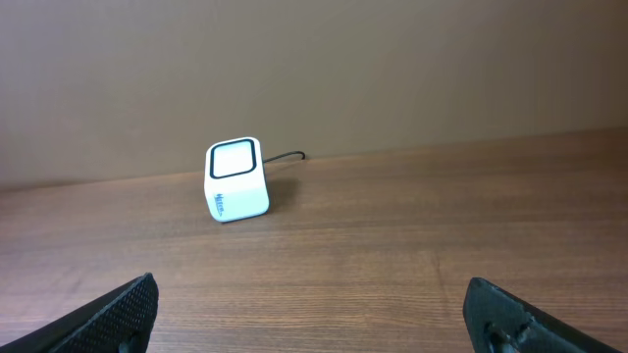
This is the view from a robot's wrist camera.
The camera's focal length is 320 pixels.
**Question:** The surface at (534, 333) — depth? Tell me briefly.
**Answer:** Looks like 6.6cm.

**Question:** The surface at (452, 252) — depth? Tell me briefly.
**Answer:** Looks like 34.8cm.

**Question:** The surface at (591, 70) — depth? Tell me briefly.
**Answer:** Looks like 51.3cm.

